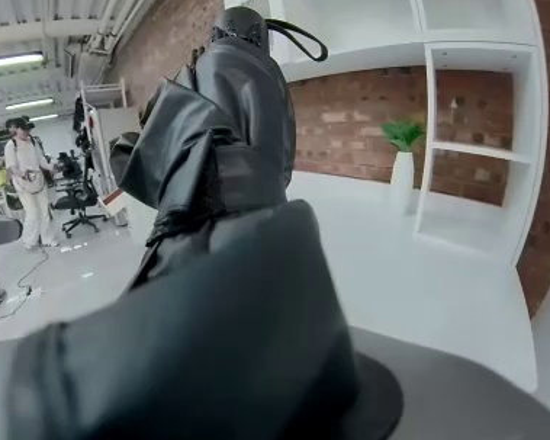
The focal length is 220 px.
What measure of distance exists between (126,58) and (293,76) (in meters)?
2.96

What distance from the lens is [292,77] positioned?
87.0cm

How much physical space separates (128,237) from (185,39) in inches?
82.41

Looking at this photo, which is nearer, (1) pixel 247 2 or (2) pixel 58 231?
(1) pixel 247 2

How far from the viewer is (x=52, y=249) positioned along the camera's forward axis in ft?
5.52

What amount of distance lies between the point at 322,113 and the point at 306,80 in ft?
0.60

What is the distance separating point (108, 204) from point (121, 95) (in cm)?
209.5

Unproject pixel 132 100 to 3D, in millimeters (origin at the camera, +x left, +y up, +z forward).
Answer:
(1907, 1683, 2365)

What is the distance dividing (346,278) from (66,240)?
3012mm

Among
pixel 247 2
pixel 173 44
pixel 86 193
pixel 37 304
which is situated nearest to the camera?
pixel 247 2

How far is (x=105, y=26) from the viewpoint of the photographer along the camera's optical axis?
1.48 meters

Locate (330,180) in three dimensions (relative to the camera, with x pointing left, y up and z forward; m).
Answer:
(-0.250, 0.173, 0.998)

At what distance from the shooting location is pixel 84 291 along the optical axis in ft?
4.01

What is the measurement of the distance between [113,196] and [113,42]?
7.309 feet

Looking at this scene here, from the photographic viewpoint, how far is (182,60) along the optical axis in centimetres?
146.6

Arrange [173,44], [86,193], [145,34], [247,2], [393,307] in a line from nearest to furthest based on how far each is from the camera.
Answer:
[393,307] < [247,2] < [173,44] < [145,34] < [86,193]

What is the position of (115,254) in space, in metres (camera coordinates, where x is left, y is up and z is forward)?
(1.513, -0.367, 1.742)

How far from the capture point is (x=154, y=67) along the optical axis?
1760 mm

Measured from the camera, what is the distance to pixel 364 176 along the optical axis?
961 millimetres

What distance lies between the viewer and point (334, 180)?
0.99 metres

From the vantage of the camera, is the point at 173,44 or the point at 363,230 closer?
the point at 363,230

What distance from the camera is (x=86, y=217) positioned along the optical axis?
7.291 ft

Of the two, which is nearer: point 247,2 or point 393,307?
point 393,307
